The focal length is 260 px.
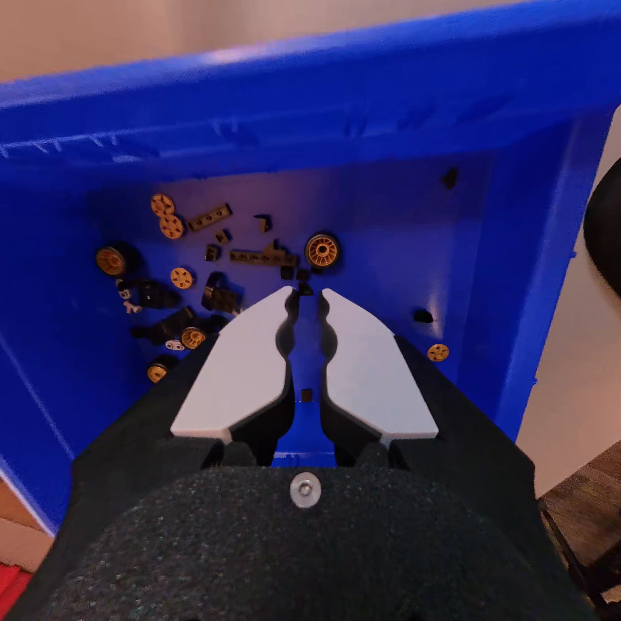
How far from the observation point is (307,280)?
18.5cm

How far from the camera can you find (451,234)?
16.8 cm

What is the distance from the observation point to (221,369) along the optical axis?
0.260 feet

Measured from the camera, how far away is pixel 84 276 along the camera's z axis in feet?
0.575

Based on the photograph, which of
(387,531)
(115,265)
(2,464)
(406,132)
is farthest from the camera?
(115,265)

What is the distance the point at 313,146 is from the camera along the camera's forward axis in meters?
0.121

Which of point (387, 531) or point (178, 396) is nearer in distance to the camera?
point (387, 531)

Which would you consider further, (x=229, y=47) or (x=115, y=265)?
(x=115, y=265)

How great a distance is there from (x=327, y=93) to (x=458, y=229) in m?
0.126

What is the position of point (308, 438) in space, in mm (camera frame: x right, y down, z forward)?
(-2, 98, 199)

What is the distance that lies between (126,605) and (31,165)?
16.7cm

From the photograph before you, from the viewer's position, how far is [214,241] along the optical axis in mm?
183

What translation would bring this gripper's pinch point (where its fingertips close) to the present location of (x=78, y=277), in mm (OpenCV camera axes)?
(-152, -12, 28)

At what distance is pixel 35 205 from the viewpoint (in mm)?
149

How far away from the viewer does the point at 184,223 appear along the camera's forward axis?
18.0 centimetres

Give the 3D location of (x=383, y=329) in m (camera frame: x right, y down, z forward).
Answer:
(0.027, 0.007, 0.097)

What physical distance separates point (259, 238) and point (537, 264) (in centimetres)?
15.7

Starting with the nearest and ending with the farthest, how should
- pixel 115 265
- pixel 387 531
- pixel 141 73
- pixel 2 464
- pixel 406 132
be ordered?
pixel 387 531
pixel 141 73
pixel 406 132
pixel 2 464
pixel 115 265

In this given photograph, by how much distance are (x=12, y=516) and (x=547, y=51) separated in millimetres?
448

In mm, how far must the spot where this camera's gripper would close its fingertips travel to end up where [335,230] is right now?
56

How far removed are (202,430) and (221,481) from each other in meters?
0.016

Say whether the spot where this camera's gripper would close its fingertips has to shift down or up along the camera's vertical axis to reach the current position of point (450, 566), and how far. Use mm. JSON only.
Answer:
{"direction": "down", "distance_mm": 49}

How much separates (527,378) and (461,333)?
0.050 m

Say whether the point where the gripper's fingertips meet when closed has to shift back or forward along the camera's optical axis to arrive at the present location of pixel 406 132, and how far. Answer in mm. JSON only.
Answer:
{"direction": "back", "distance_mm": 31}

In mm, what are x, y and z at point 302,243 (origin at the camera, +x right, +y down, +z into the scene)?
(-5, -46, 178)

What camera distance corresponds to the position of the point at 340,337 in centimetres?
9.3
